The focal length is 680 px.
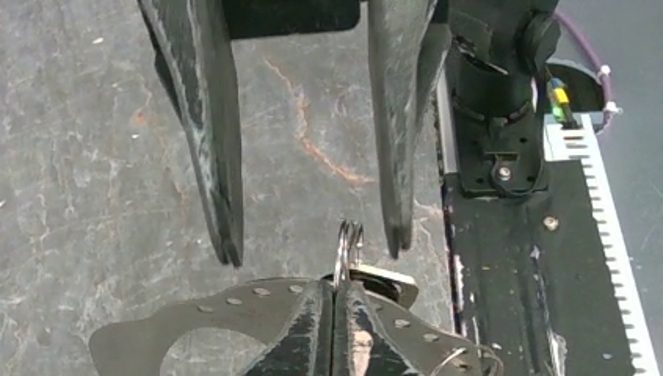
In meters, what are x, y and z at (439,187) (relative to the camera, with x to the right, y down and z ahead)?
(0.088, 0.000, 0.551)

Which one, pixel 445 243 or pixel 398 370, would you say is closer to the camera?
pixel 398 370

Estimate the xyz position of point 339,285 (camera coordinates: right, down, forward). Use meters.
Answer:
(0.002, 0.021, 0.143)

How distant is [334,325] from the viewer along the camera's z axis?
119 millimetres

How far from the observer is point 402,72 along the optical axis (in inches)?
5.55

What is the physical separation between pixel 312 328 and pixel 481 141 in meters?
0.464

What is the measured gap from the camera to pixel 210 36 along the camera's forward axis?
5.83 inches

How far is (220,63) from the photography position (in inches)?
6.09

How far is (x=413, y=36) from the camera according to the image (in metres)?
0.141

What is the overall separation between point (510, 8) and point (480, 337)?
0.227 meters

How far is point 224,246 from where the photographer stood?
147 millimetres

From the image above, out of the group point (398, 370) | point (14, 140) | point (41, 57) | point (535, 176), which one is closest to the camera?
point (398, 370)

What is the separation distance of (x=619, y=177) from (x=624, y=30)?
0.177 m

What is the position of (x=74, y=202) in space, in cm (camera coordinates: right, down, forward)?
(-21.4, 1.3, 56.8)

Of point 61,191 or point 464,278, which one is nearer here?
point 464,278

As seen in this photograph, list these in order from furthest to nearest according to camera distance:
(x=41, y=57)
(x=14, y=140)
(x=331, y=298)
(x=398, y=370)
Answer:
(x=41, y=57) > (x=14, y=140) > (x=331, y=298) > (x=398, y=370)

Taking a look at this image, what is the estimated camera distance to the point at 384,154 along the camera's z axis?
0.145 m

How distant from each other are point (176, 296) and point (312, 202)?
0.130 m

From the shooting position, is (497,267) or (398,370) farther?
(497,267)

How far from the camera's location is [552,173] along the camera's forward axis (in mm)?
545

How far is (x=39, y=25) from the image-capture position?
27.95 inches

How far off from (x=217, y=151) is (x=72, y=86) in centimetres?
56.1
